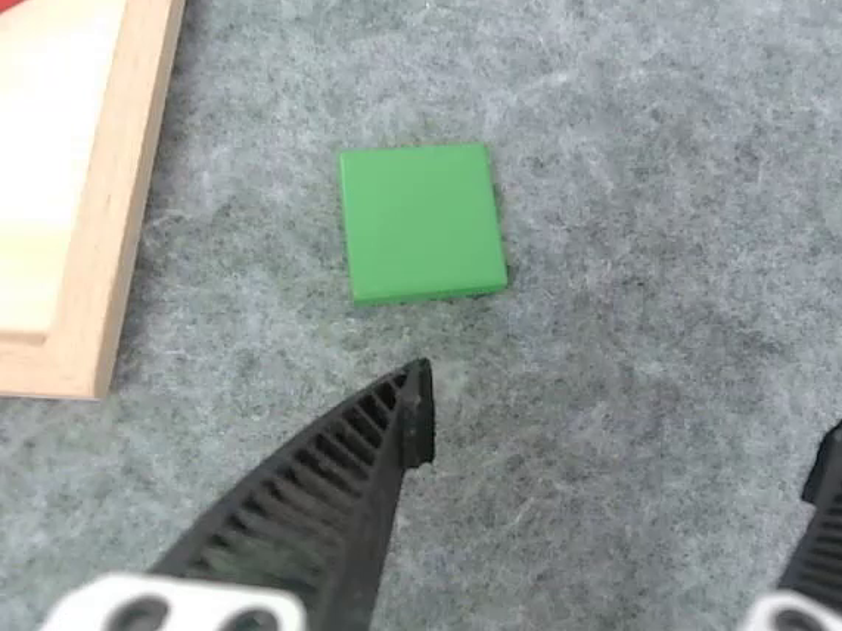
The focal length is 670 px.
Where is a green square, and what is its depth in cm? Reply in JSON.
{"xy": [423, 223], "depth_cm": 15.6}
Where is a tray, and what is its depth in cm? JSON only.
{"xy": [120, 174], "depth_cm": 14.5}
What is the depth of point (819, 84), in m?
0.20
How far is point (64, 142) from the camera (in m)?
0.15
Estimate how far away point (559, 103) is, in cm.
18.0
